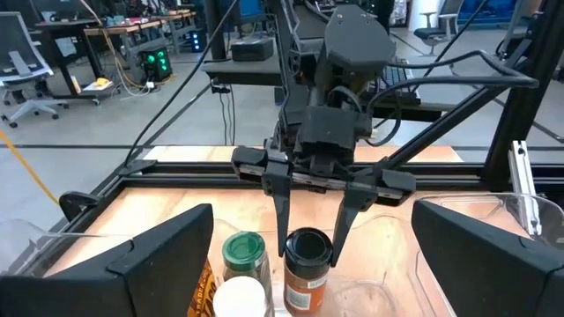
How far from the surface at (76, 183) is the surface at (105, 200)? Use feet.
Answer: 7 feet
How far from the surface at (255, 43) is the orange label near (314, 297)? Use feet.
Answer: 3 feet
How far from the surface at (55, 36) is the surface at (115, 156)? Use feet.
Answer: 7 feet
